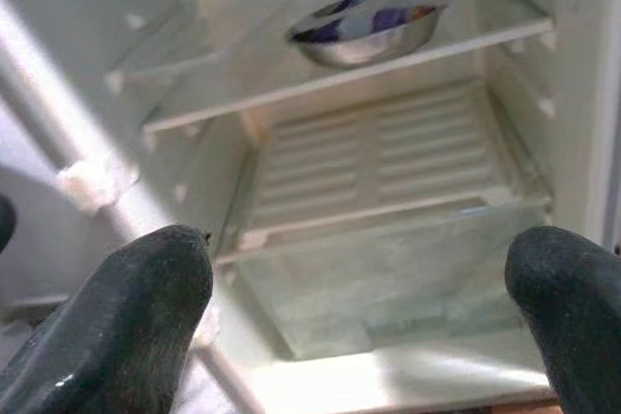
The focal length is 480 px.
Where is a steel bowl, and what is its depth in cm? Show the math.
Location: (363, 51)
Opposite edges: (300, 51), (432, 32)
Span in the image = √((432 − 300)² + (51 − 32)²) = 133 px
Actual span ≈ 11.9 cm
Distance = focal length × actual span / span in the image = 480 × 11.9 / 133 = 42.9 cm
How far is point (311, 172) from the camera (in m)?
0.621
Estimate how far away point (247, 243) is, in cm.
57.1
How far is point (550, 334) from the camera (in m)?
0.086
